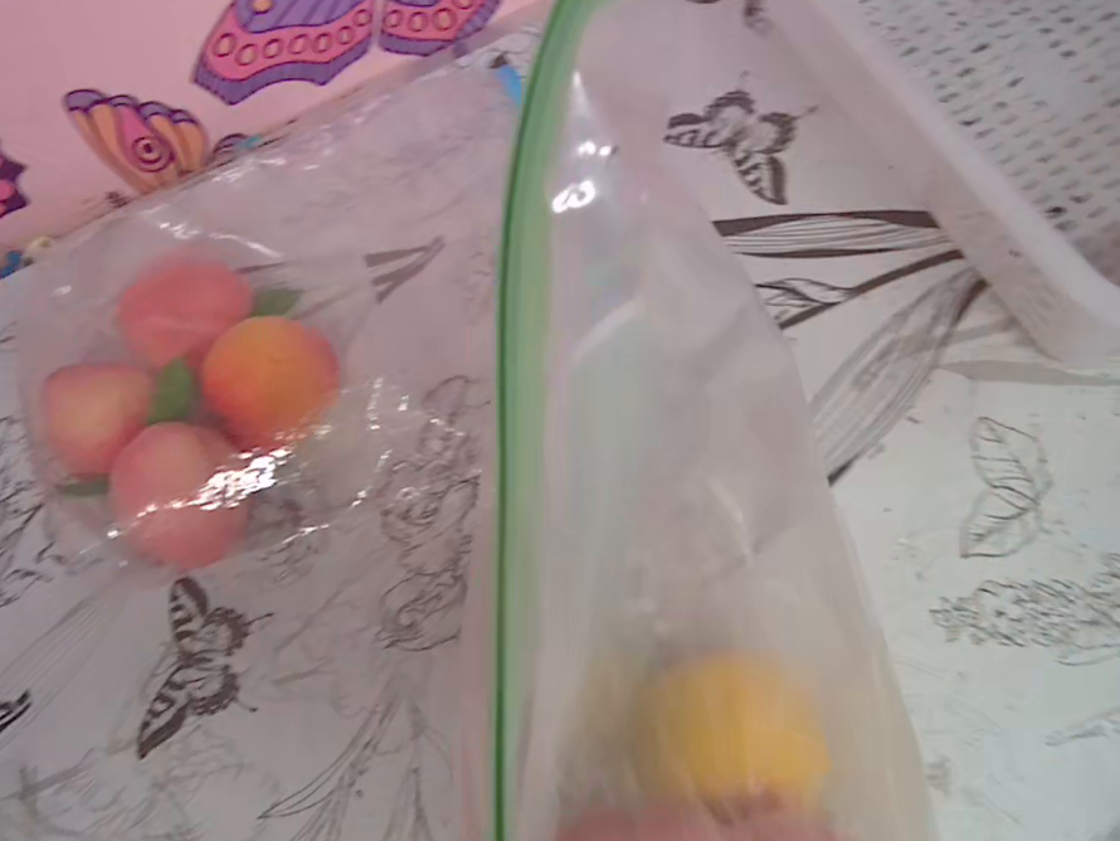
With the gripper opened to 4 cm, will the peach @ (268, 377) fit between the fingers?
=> No
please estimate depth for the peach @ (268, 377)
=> Around 44.1 cm
